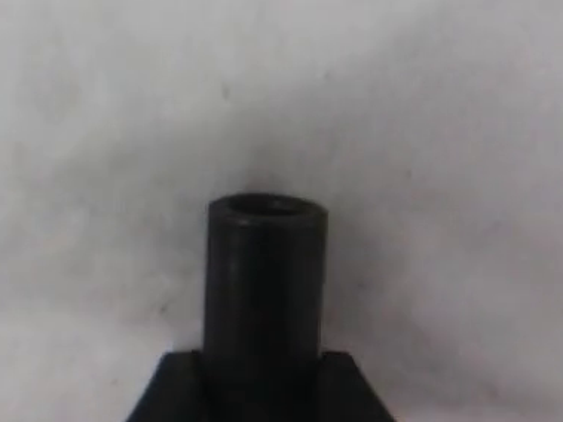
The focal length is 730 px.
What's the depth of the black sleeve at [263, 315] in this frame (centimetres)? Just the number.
10.2
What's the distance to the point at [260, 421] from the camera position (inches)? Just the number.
4.2
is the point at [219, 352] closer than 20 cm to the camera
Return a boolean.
true
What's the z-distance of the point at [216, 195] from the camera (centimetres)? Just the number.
11.6
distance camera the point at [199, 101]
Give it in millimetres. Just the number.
109
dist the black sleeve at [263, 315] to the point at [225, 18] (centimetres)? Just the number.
4.3
